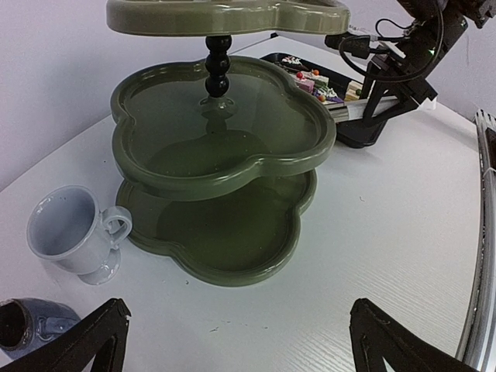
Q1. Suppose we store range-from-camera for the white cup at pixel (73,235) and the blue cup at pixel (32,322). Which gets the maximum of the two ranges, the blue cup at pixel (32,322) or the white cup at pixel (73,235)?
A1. the white cup

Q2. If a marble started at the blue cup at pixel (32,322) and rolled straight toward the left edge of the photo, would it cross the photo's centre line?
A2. no

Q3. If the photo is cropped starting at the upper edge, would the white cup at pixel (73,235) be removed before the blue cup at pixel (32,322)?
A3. yes

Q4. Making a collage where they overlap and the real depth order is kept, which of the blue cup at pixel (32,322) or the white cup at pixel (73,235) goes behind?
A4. the white cup

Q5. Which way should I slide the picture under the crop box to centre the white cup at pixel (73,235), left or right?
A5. right

